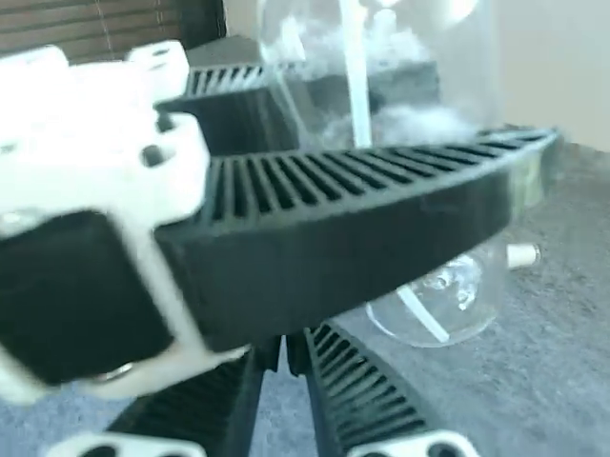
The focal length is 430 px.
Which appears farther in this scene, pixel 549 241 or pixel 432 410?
pixel 549 241

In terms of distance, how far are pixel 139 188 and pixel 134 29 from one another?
0.741 m

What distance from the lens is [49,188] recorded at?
5.2 centimetres

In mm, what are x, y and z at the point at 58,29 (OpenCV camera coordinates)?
(-382, -295, 636)

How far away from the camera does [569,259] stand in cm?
30.4

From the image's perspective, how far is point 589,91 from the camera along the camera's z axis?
389 mm

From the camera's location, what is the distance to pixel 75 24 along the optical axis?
64.1 cm

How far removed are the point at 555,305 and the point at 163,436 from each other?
0.873 feet

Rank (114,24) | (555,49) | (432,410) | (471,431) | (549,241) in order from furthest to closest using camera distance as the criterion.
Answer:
(114,24) > (555,49) > (549,241) > (471,431) > (432,410)

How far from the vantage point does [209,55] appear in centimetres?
67.2

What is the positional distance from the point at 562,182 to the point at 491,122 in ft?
0.425

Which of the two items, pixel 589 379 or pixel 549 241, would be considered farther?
pixel 549 241

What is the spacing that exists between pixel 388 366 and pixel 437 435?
0.076 ft

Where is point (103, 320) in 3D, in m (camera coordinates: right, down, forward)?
(-0.029, 0.013, 0.059)

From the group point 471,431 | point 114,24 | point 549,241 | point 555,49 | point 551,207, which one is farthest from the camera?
point 114,24

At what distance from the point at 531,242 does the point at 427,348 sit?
0.429 feet

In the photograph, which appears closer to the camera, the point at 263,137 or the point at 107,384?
the point at 107,384

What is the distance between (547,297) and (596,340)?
0.121 ft

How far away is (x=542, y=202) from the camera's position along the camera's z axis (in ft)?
1.166

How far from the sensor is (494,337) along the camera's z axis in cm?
25.6

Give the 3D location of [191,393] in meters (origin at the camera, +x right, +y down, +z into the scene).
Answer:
(-0.026, 0.034, 0.090)

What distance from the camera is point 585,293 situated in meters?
0.280

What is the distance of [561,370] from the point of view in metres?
0.238
